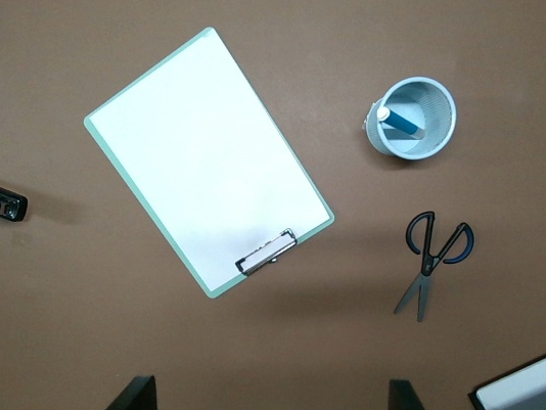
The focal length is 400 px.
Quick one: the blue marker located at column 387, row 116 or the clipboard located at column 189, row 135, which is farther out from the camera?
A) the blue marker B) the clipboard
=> B
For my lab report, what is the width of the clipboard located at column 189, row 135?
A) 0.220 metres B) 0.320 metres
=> A
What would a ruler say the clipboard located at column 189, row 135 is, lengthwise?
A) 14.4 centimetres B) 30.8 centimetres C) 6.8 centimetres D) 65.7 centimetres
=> B
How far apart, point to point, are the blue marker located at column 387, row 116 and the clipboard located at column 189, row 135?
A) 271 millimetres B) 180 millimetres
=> A
